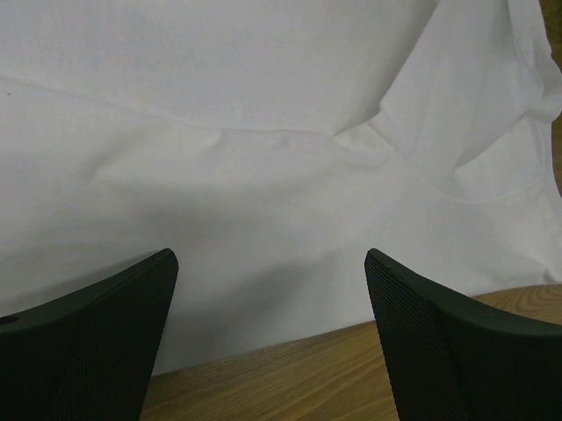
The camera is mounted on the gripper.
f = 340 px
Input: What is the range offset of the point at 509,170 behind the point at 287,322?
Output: 4.8 inches
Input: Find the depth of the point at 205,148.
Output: 6.4 inches
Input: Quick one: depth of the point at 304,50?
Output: 7.7 inches
